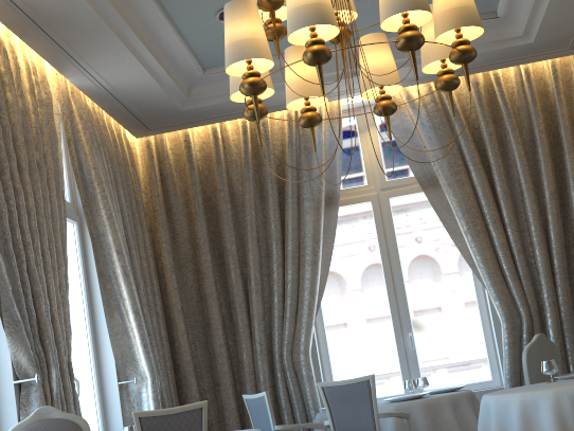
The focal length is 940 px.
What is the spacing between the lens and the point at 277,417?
9781 mm

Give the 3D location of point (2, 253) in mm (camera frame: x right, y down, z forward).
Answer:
(-1958, 263, 6442)

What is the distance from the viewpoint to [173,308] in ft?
32.7

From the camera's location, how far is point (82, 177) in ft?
28.4

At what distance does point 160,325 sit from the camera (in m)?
9.75

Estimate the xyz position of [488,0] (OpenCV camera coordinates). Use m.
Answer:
(1.87, -1.99, 8.77)

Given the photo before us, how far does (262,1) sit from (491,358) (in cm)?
611

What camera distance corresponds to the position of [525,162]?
9809 millimetres

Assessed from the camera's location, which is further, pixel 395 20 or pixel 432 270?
pixel 432 270

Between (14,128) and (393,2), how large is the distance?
3.51 m

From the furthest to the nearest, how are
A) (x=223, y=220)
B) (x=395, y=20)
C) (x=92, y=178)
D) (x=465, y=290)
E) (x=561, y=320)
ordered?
(x=465, y=290), (x=223, y=220), (x=561, y=320), (x=92, y=178), (x=395, y=20)

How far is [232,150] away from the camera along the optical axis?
10.5 meters

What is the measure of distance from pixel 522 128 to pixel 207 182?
11.4ft

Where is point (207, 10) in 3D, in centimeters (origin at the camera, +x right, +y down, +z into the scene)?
(-67, -173, 796)

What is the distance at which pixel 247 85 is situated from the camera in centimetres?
485

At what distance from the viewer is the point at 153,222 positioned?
33.5ft

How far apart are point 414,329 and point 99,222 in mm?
8969

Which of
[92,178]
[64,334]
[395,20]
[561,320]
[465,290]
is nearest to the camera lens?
[395,20]

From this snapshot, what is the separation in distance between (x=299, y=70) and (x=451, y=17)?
1106 mm

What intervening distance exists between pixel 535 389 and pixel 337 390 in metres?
1.64

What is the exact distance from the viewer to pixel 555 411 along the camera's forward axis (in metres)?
6.14

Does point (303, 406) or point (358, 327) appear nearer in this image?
point (303, 406)

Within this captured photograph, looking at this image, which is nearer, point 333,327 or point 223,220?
point 223,220
